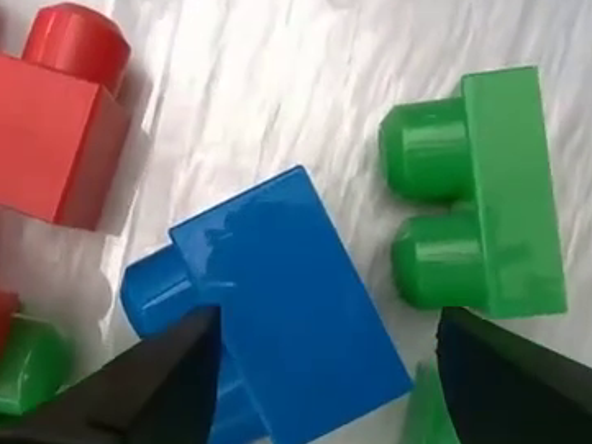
Prompt: Guess how far point (322, 148) is from the lens. Answer in m. Leave out the unit.
Response: 0.171

Prompt: Guess how far point (446, 66) is from the lens. Answer in m. Leave out the unit.
Response: 0.176

Prompt: Guess how far point (223, 279) is from the lens. Answer in m. Leave out the unit.
Response: 0.128

Prompt: Guess how far point (18, 172) is from the lens. Answer in m. Leave out the unit.
Response: 0.130

Prompt: Guess how far point (248, 123) is from the lens. Answer in m. Leave out the unit.
Response: 0.169

Prompt: Guess how far point (455, 235) is from the lens. Answer in m. Leave out the unit.
Response: 0.146

Prompt: What depth does the camera see point (130, 407) at, in m? Leave out the unit.
Response: 0.063

